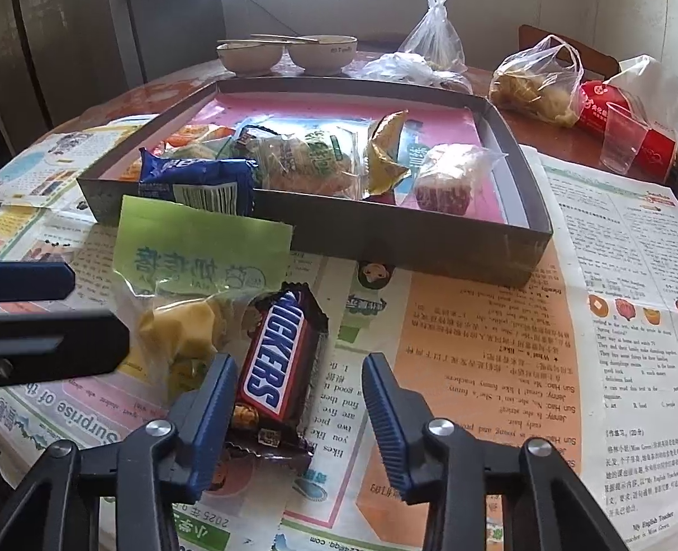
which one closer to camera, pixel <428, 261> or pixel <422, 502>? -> pixel <422, 502>
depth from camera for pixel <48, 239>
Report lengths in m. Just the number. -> 0.203
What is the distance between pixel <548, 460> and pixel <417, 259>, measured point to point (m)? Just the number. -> 0.126
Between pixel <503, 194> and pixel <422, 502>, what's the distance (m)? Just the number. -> 0.209
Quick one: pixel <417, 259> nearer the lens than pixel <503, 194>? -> Yes.
